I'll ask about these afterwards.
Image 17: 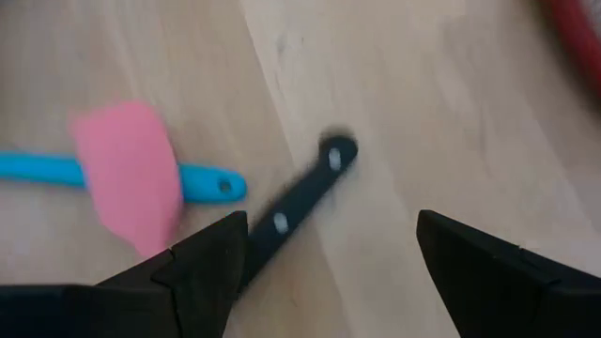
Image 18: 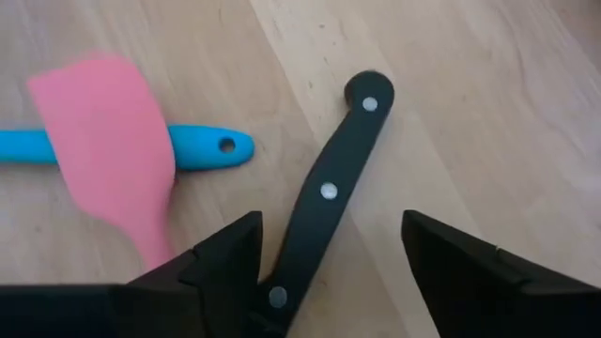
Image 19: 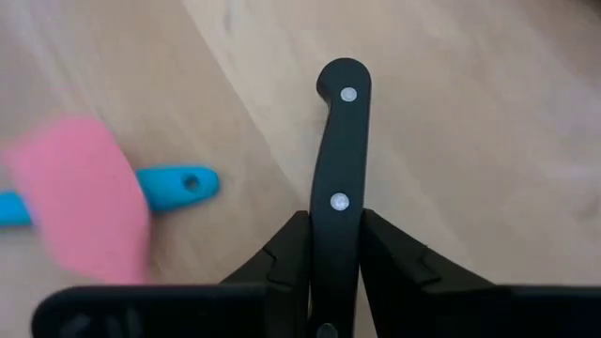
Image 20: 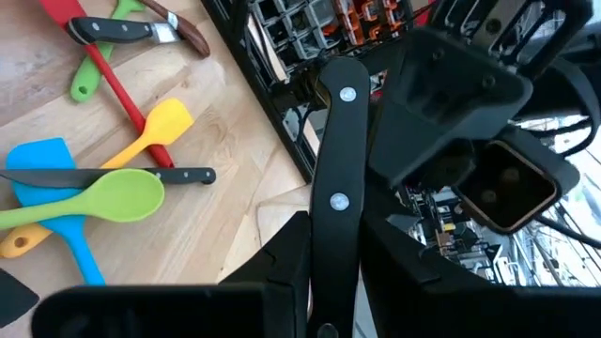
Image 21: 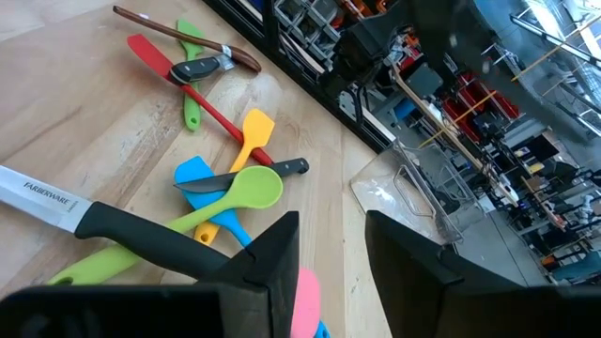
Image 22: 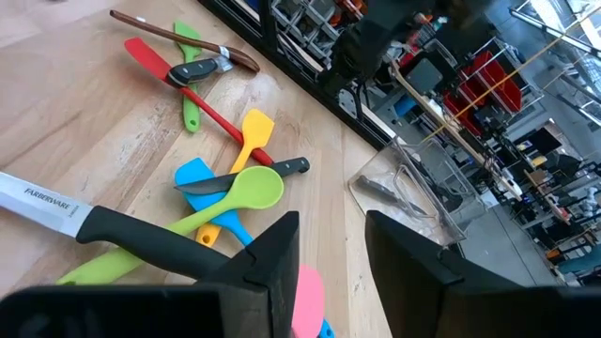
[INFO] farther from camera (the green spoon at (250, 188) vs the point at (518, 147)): the point at (518, 147)
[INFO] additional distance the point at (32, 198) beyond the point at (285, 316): 10.3 cm
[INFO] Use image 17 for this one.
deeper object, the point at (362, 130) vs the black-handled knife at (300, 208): the point at (362, 130)
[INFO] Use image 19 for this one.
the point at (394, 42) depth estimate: 15.0 cm
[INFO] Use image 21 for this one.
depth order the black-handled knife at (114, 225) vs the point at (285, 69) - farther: the point at (285, 69)
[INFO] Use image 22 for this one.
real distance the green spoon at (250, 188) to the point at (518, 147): 513.7 cm
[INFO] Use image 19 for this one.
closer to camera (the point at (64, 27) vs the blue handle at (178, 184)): the blue handle at (178, 184)
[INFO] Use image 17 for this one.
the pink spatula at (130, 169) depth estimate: 13.5 cm
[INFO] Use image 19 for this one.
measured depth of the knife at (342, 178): 9.8 cm
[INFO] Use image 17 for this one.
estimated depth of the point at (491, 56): 18.2 cm
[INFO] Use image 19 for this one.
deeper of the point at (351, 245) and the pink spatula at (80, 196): the pink spatula at (80, 196)
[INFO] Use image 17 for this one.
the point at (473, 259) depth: 7.6 cm
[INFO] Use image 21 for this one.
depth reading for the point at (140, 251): 18.9 cm
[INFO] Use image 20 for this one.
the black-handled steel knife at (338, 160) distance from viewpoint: 9.9 cm
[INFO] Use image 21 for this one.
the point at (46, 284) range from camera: 16.9 cm
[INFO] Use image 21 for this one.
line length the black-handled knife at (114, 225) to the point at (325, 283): 21.5 cm
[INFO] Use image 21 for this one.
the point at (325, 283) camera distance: 32.5 cm
